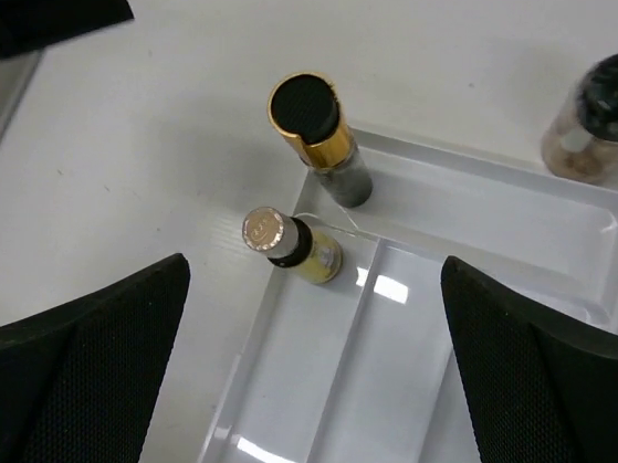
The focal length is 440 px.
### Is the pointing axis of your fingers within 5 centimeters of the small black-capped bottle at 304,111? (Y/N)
Y.

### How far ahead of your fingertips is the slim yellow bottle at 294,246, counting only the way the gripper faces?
8.1 centimeters.

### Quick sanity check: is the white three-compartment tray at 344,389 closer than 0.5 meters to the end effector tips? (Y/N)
Y.

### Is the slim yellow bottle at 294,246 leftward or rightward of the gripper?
Left.

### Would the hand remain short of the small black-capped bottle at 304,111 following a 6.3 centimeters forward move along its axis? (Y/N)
Y.

